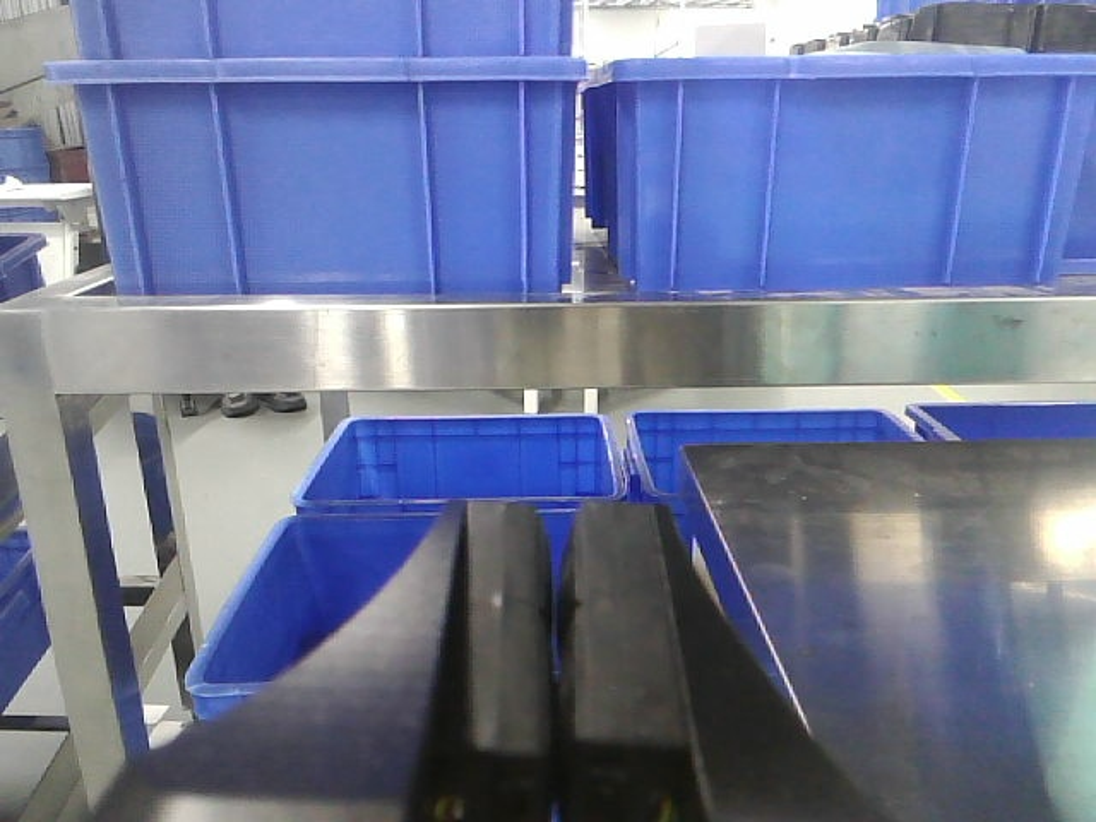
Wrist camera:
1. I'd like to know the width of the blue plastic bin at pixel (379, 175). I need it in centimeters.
About 15.3 cm across.
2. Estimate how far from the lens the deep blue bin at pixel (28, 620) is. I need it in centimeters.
Roughly 116.8 cm.
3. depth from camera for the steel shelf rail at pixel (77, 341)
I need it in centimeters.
Looks like 55.4 cm.
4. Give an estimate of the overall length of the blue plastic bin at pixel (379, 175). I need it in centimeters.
Roughly 31.6 cm.
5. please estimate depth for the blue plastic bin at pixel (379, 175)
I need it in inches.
Looks like 22.6 in.
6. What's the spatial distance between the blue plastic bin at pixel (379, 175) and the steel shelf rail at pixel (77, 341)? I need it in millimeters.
About 223 mm, straight-line.
